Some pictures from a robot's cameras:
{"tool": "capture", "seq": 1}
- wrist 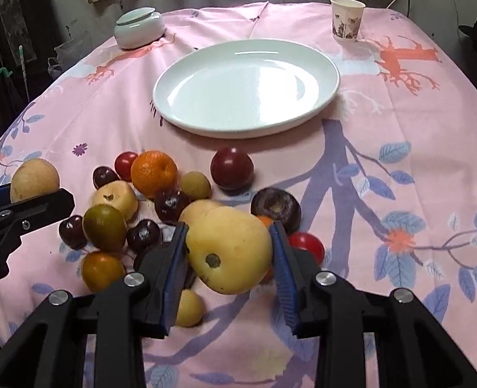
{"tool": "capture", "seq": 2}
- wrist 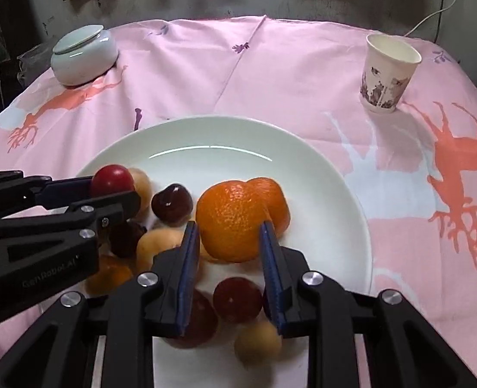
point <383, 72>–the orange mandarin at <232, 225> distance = 24.7 centimeters
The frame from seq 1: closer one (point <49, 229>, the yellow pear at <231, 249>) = the yellow pear at <231, 249>
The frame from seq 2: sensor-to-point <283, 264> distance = 8.8 centimeters
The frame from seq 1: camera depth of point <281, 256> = 9.4 centimeters
